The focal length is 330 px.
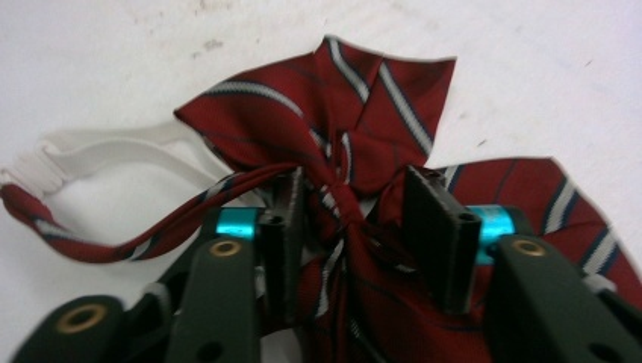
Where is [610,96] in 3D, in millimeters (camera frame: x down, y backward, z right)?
(-40, -154, 136)

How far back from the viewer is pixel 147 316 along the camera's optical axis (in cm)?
5.8

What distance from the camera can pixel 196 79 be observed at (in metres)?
0.141

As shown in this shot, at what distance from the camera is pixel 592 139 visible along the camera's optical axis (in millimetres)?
139

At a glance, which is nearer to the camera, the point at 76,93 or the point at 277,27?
the point at 76,93

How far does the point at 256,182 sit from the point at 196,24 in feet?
0.361

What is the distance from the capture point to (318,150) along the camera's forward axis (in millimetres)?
95

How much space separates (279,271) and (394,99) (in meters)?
0.092

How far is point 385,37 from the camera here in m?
0.165

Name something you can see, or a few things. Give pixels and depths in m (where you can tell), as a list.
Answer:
- strap (99, 152): 0.111 m
- bow tie (303, 114)

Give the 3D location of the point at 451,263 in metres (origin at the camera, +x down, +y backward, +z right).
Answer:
(0.018, -0.071, 0.028)

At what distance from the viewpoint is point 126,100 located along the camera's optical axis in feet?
0.435

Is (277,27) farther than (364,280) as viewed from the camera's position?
Yes

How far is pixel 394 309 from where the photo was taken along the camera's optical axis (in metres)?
0.080

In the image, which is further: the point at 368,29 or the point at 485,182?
the point at 368,29

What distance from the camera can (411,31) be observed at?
16.8 cm

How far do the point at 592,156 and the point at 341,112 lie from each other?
0.345 ft

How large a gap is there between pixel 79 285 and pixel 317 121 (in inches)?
3.49
